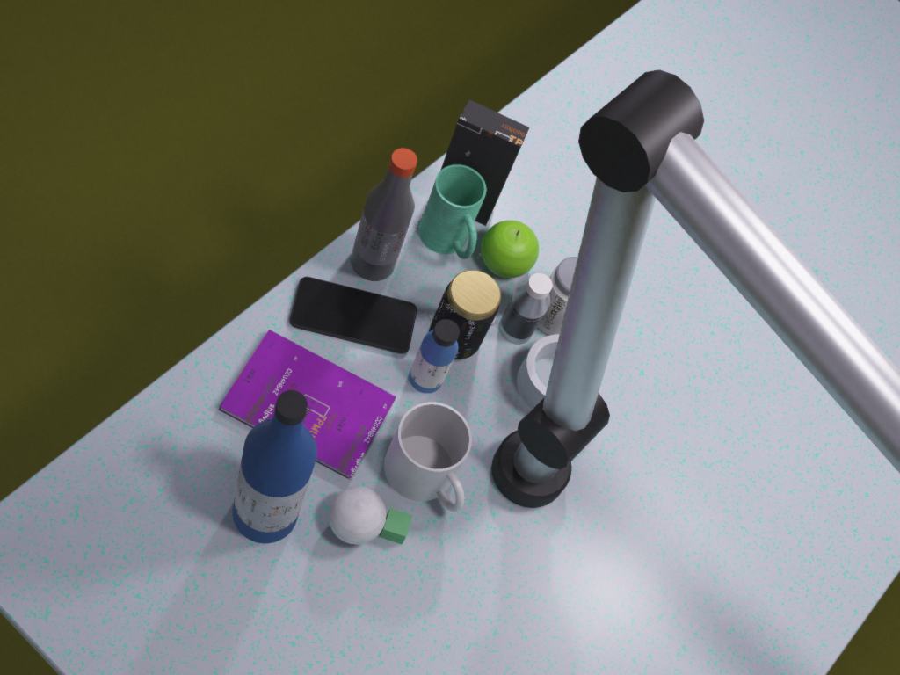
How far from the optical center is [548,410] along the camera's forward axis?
4.457 feet

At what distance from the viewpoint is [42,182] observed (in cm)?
262.3

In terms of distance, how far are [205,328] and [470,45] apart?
3.399 feet

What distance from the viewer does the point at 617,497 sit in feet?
5.083

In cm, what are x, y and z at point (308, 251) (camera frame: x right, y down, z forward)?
(-30.6, -18.6, 268.4)

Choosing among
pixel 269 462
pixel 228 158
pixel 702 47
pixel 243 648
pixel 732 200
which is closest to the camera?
pixel 732 200

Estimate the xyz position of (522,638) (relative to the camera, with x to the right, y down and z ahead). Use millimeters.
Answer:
(84, 350, 1437)

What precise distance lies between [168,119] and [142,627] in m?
1.656

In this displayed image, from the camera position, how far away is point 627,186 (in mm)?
1028

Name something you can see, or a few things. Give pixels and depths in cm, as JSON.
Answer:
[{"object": "ball", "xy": [357, 515], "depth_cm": 139.6}, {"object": "mug", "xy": [448, 218], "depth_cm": 159.1}]

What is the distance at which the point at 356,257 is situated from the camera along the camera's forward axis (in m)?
1.597

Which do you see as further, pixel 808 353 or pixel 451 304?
pixel 451 304

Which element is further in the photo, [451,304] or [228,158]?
[228,158]

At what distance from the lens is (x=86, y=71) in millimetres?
2780

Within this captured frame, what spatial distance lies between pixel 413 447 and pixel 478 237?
0.332m

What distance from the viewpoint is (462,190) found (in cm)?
163.8

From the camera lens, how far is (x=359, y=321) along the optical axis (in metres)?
1.579

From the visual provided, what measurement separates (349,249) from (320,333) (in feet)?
0.448
